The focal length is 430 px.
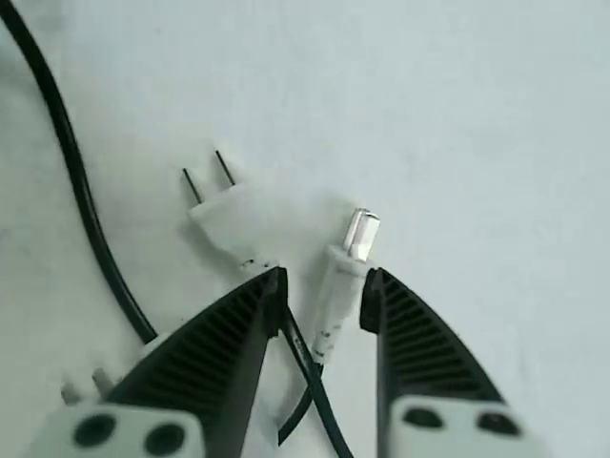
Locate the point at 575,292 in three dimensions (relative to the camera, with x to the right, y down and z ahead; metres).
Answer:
(0.102, 0.025, 0.168)

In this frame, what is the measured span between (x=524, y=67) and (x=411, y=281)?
0.091 m

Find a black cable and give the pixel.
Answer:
[77,182]

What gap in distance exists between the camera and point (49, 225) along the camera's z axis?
0.500ft

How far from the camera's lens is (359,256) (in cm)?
15.0

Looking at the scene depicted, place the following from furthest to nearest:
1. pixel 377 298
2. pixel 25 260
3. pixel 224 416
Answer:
1. pixel 25 260
2. pixel 377 298
3. pixel 224 416

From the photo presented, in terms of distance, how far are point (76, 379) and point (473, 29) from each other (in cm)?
19.4

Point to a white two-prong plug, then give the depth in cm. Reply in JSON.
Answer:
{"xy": [224, 204], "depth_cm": 14.7}

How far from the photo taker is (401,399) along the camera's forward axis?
81mm

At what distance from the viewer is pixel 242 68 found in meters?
0.154

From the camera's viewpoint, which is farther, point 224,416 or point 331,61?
point 331,61

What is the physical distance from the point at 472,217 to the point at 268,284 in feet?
0.279

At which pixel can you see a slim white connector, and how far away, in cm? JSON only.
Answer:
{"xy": [335, 287], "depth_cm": 14.9}

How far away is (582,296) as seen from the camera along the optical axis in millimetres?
169

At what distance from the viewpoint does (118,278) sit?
0.153 meters

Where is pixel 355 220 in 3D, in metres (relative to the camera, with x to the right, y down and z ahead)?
(0.015, -0.003, 0.157)

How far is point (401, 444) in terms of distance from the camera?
70 mm

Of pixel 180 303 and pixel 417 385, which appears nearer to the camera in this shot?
pixel 417 385

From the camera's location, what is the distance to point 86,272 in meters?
0.155

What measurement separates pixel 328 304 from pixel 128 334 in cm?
7.4
